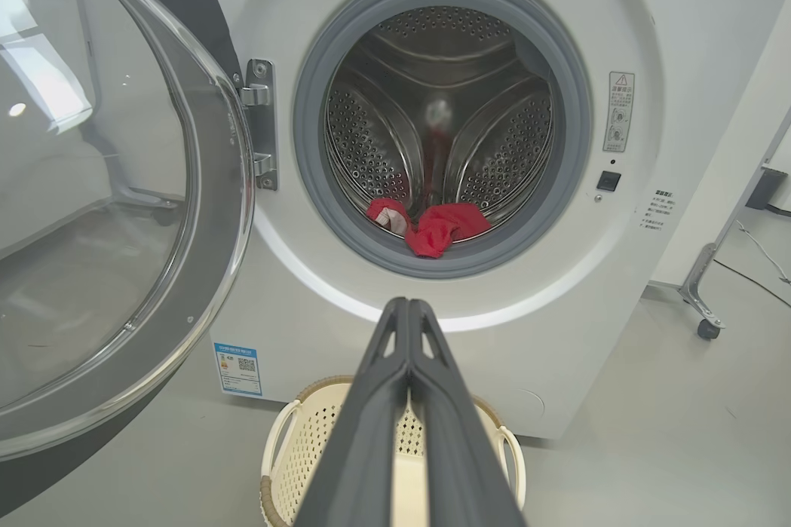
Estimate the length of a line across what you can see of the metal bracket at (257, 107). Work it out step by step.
True span ≈ 13.8 cm
Endpoints: (256, 59), (261, 187)
Span in pixels = √((261 − 256)² + (187 − 59)²) = 128 px
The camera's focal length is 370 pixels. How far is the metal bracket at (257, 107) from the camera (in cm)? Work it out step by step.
Distance from the camera = focal length × true span / span in pixels = 370 × 13.8 / 128 = 39.9 cm
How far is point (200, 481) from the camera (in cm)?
50.9
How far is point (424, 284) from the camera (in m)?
0.500
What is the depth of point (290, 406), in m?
0.455
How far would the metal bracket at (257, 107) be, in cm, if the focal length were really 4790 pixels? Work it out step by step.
Distance from the camera = focal length × true span / span in pixels = 4790 × 13.8 / 128 = 516.4 cm
